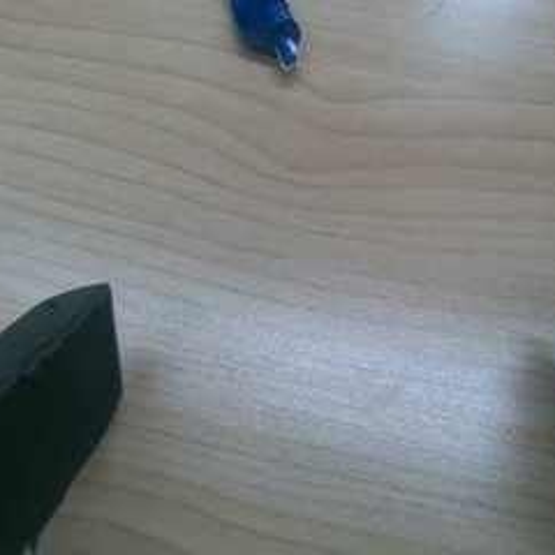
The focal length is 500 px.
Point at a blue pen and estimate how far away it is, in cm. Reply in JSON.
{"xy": [267, 26], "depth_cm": 13.6}
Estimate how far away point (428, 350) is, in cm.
10.5
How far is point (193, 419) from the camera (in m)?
0.099
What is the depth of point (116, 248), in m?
0.116
